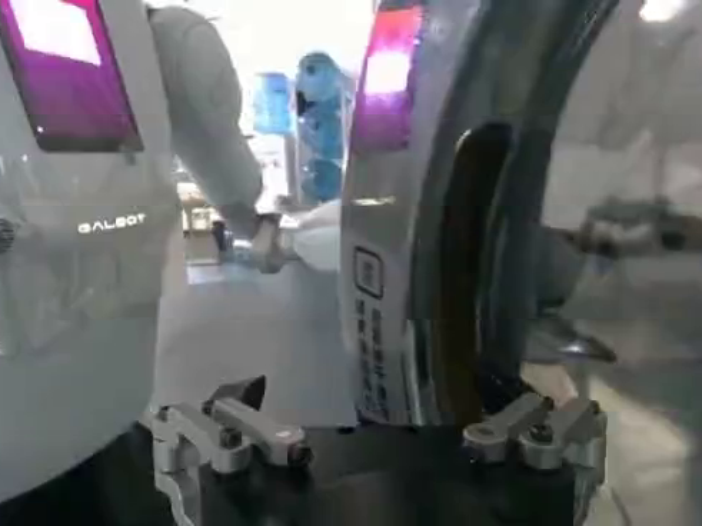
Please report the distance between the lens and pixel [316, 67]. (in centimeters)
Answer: 354 cm.
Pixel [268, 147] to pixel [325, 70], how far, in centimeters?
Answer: 72 cm.
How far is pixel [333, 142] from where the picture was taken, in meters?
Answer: 3.60 m.
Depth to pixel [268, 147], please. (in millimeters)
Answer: 3727 mm.
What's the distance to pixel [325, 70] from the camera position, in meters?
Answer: 3.54 m.
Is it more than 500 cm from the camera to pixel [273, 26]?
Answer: No.
